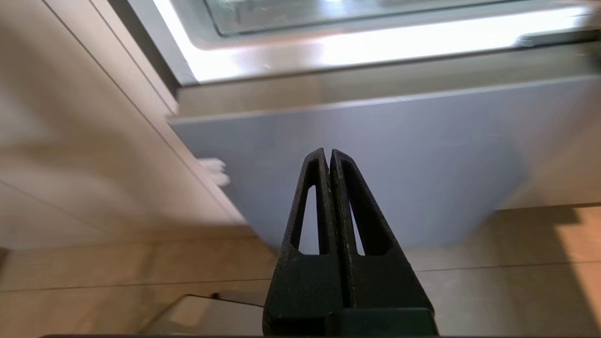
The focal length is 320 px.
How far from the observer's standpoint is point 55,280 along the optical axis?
1227 mm

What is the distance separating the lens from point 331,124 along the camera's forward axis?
44.9 cm

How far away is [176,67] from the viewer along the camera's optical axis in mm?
430

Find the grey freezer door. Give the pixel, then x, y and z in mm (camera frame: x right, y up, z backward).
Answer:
(378, 154), at (130, 24, -522)

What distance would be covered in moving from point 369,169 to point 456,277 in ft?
2.25

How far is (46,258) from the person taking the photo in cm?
127.9

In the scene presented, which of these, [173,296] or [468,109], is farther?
[173,296]

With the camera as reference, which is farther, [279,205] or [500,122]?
[279,205]

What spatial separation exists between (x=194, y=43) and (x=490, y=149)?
48.9 centimetres

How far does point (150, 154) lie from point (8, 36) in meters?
0.29

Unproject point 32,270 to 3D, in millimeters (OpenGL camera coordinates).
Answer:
(-1090, -413, -1266)

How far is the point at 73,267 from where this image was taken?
1237mm

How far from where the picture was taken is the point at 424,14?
1.303 ft

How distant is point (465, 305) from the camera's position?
971 millimetres

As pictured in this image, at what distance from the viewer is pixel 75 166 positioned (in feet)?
2.17

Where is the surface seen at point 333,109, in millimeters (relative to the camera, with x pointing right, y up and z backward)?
(45, 80, -422)

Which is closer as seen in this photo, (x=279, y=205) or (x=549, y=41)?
(x=549, y=41)

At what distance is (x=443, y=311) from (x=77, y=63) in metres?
1.10
